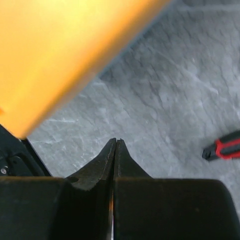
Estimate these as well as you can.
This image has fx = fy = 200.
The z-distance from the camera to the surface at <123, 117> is 9.9 inches.
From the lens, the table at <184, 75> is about 8.5 inches away.
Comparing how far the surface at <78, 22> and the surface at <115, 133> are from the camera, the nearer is the surface at <78, 22>.
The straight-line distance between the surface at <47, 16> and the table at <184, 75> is 6.7 inches.
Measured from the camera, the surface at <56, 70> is 3.2 inches away.
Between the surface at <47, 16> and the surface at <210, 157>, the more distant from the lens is the surface at <210, 157>.
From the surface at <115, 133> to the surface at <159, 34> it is 5.2 inches.
